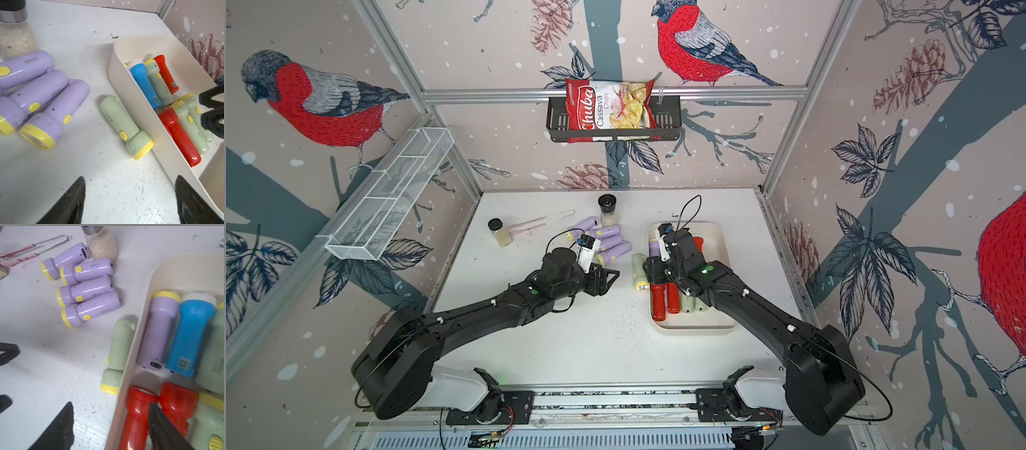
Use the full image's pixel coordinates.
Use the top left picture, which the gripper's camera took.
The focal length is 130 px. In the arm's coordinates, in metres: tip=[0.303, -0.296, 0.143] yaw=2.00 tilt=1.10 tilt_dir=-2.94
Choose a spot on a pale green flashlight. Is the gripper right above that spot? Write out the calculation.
Pale green flashlight: at (125, 125)
Spot straight below the gripper: (96, 189)
Error right in the picture ≈ 0.034 m
Error up in the picture ≈ 0.090 m
Picture right, in the arm's axes = (cos(yaw), sin(yaw)) = (cos(2.00), sin(2.00)) = (-0.416, 0.909)
Picture up, in the arm's axes = (-sin(yaw), cos(yaw)) = (-0.909, -0.416)
Move = error right × picture right + error up × picture up = 0.034 × (-0.416, 0.909) + 0.090 × (-0.909, -0.416) = (-0.096, -0.007) m
Goal = tip + move = (0.303, -0.296) + (-0.096, -0.007) = (0.207, -0.303) m
Length of the move = √((-0.096)² + (-0.007)²) = 0.096 m
Lined up (within 0.02 m)? 0.096 ≥ 0.02, so no
